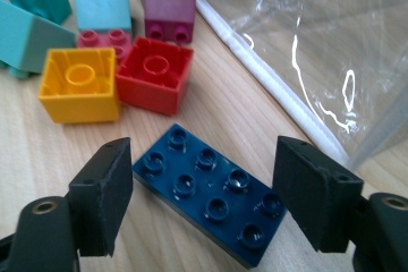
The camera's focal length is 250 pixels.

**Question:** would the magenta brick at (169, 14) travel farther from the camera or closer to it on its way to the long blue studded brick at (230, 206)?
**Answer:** closer

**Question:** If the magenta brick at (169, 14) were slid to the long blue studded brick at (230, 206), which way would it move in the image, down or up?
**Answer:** down

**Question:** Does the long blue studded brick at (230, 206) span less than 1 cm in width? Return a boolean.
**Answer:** false

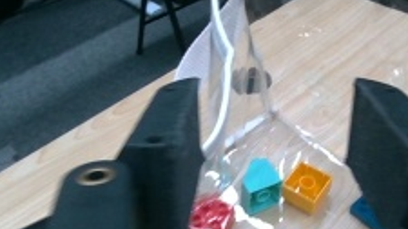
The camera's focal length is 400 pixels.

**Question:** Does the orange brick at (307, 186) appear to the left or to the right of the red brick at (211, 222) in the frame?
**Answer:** right

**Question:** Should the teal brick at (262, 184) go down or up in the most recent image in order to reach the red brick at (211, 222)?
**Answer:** down

